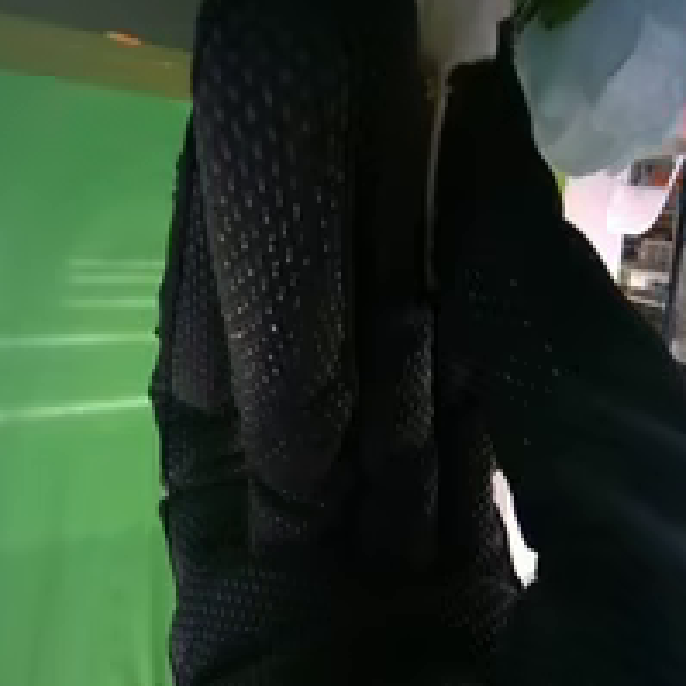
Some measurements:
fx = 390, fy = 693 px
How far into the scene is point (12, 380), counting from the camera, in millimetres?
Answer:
Approximately 1015 millimetres.
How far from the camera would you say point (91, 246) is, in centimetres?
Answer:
Approximately 103.5 centimetres.
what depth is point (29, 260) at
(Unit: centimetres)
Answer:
Approximately 98.7 centimetres.
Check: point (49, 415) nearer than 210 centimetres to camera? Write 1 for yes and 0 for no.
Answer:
1
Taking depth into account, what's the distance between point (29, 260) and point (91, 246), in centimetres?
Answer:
Approximately 14.4 centimetres.
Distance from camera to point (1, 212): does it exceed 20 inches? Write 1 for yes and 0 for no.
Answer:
1
